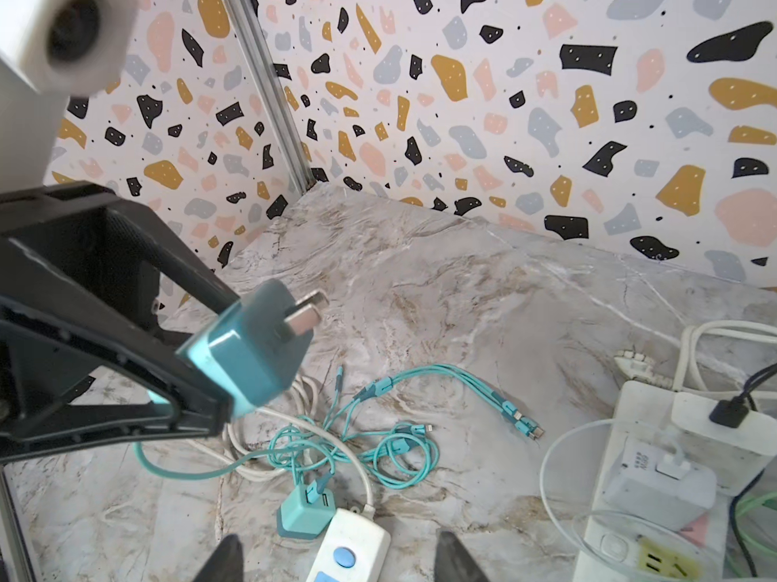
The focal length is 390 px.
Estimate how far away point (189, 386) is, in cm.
11.2
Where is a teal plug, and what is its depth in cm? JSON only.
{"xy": [249, 351], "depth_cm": 11.1}
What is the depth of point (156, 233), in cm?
15.3
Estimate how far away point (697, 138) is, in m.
0.378
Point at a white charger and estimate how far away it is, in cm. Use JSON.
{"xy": [659, 487], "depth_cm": 25.5}
